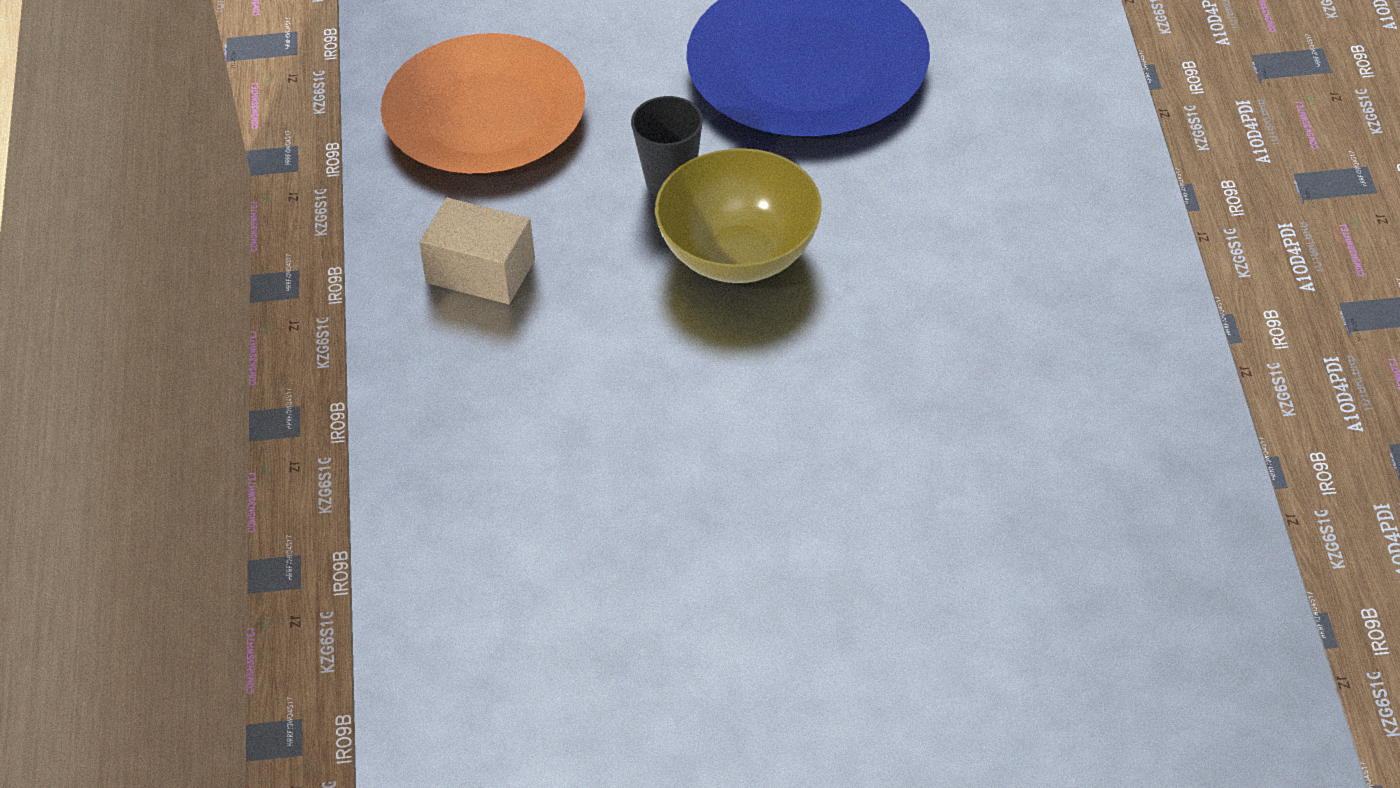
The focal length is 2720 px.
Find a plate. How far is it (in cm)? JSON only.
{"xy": [483, 103], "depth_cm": 287.4}
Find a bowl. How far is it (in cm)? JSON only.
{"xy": [738, 214], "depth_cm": 274.8}
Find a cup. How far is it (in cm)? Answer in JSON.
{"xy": [666, 137], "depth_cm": 278.2}
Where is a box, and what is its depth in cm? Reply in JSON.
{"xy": [477, 250], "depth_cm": 265.4}
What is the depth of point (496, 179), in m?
2.804
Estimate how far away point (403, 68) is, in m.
2.891
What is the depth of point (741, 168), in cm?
273.9
